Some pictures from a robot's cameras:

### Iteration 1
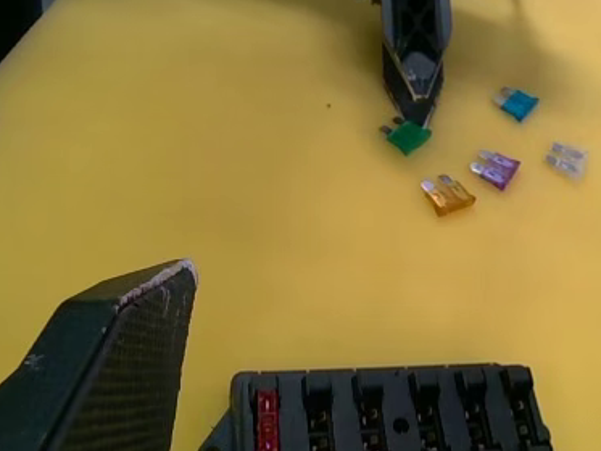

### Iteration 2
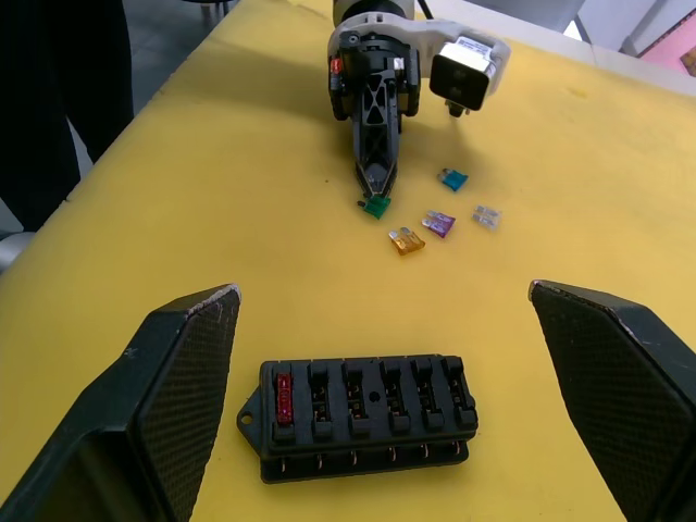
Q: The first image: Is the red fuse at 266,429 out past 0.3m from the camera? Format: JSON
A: {"value": false}
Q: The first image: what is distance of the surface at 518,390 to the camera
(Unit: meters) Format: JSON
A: {"value_m": 0.184}
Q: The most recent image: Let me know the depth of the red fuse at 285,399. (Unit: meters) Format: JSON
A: {"value_m": 0.166}
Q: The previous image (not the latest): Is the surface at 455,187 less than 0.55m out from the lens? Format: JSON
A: {"value": true}
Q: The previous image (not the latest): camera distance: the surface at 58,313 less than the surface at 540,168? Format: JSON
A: {"value": true}
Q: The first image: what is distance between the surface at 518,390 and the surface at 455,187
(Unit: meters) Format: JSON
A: {"value_m": 0.101}
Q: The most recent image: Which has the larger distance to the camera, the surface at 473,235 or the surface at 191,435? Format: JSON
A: {"value": "surface at 473,235"}
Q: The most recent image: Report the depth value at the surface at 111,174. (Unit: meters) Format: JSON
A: {"value_m": 0.246}
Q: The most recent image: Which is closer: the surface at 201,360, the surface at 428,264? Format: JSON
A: {"value": "surface at 201,360"}
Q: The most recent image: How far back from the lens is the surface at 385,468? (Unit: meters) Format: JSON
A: {"value_m": 0.172}
